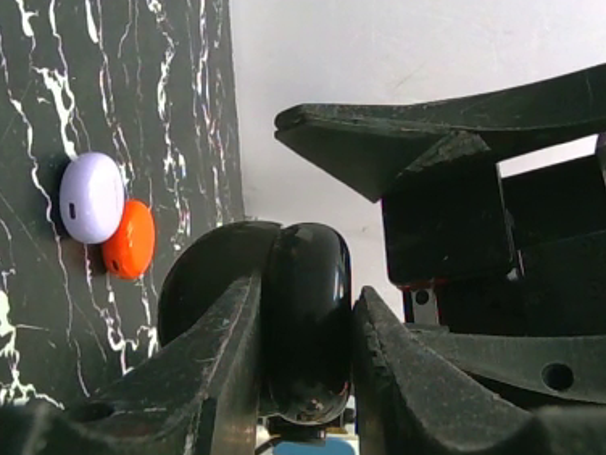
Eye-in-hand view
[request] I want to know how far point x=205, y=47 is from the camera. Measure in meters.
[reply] 0.60 m
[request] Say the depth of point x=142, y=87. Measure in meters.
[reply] 0.44 m
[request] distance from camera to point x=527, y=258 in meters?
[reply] 0.22 m
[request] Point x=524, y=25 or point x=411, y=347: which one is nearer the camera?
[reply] point x=411, y=347
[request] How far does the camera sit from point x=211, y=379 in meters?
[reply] 0.09 m
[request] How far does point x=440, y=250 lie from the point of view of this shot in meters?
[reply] 0.24 m
